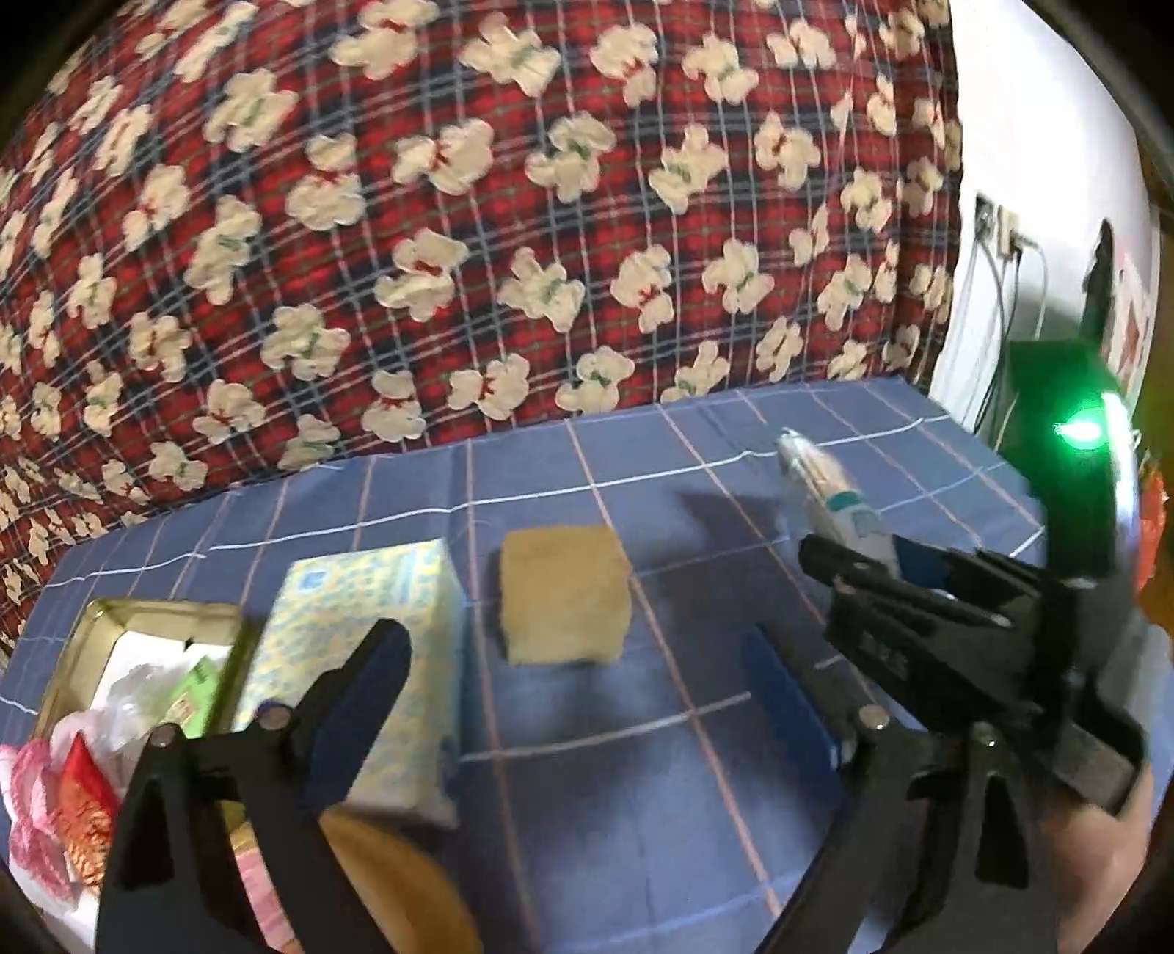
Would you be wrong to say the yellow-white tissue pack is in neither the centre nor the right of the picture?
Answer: No
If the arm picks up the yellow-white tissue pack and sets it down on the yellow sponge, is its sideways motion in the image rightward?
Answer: Yes
